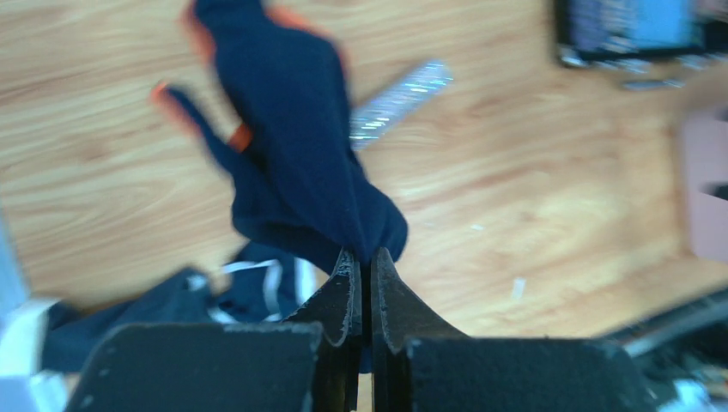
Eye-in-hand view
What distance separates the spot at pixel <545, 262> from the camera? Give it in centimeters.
51.9 centimeters.

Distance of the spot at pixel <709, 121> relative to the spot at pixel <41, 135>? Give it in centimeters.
82.9 centimeters.

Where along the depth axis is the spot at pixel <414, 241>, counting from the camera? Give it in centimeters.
48.1 centimeters.

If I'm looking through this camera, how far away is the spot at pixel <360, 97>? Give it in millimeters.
456 millimeters.

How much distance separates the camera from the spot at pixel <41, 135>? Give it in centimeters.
39.3 centimeters.

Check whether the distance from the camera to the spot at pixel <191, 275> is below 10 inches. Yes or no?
No.

